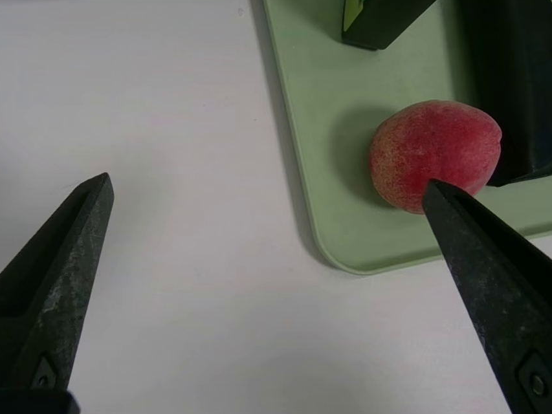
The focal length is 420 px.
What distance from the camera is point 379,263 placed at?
297 millimetres

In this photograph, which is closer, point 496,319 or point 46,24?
point 496,319

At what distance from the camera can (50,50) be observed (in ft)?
0.857

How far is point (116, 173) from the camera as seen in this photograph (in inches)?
10.30

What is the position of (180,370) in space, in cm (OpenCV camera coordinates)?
(-6.0, 10.2, 25.6)

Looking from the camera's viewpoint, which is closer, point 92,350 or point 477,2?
point 92,350

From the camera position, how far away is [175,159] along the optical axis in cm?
27.2

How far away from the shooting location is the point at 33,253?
0.276ft

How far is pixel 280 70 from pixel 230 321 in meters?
0.172

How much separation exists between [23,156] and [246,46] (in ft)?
0.553

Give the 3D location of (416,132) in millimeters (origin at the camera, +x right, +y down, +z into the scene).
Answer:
(81, -43, 251)

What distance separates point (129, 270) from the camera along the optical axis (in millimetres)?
255

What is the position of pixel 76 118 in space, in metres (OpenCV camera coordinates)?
(-0.130, -0.058, 0.260)

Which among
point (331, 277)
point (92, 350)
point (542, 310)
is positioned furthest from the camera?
point (331, 277)

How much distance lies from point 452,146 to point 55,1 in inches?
10.61

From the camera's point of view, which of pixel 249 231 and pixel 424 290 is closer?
pixel 249 231

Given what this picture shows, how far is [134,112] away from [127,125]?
0.010 meters

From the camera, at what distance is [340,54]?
12.27 inches

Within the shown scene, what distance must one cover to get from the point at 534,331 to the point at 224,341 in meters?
0.209

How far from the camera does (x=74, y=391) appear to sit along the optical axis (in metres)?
0.238

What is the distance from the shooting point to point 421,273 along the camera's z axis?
30.6 cm

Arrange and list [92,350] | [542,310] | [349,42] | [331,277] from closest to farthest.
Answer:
[542,310], [92,350], [331,277], [349,42]

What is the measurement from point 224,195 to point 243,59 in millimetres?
100
